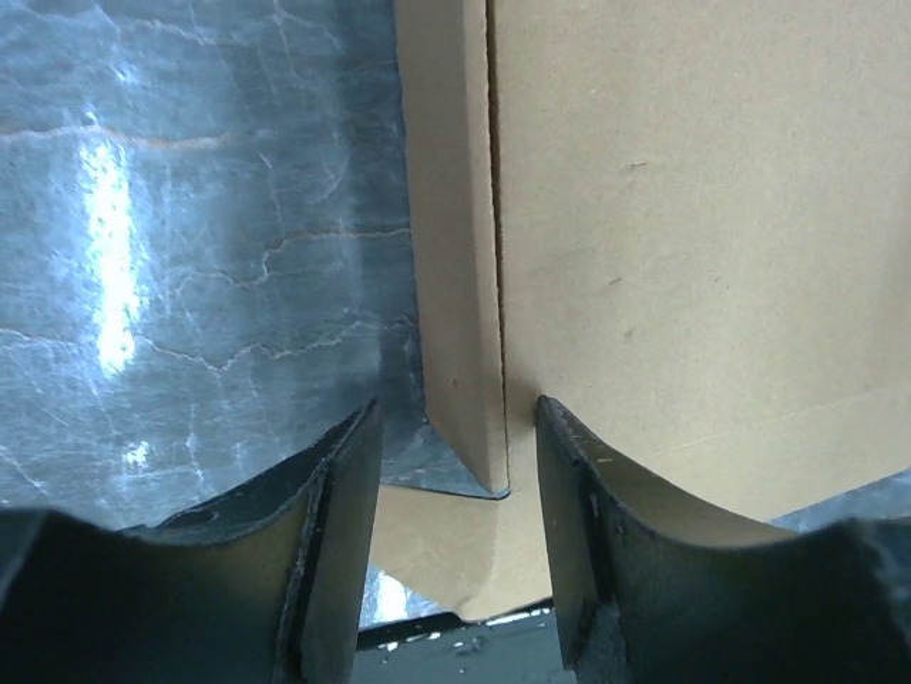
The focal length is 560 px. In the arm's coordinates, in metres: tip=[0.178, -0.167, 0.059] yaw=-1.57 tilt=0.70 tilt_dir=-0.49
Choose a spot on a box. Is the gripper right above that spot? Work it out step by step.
Box: pixel (662, 185)
Where the gripper would land: (402, 358)
Gap right in the picture ≈ 0.055 m
Gap up in the picture ≈ 0.058 m
Picture right, in the arm's axes = (cos(yaw), sin(yaw)) = (cos(-1.57), sin(-1.57)) = (0.001, -1.000)
Picture up, in the arm's axes = (-sin(yaw), cos(yaw)) = (1.000, 0.001)
Move = gap right * picture right + gap up * picture up = 0.055 * (0.001, -1.000) + 0.058 * (1.000, 0.001) = (0.058, -0.055) m
New position = tip + move = (0.178, -0.167) + (0.058, -0.055) = (0.236, -0.222) m
Distance to move = sqrt(0.058^2 + (-0.055)^2) = 0.080 m
Lined up (within 0.02 m)? 0.080 >= 0.02, so no
